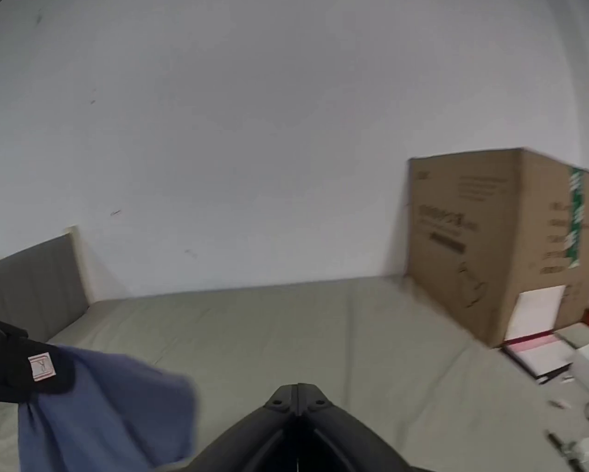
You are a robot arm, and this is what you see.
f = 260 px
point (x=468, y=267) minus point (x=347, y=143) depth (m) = -0.331
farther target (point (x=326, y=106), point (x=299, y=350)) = point (x=326, y=106)
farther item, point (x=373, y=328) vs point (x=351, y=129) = point (x=351, y=129)
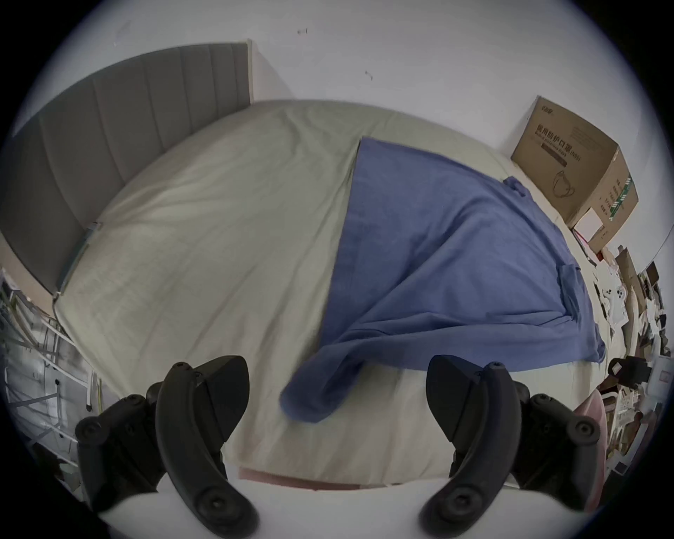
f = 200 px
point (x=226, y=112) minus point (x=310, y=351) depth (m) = 0.391
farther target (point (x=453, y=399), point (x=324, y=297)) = point (x=324, y=297)
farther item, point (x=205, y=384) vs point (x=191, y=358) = point (x=191, y=358)
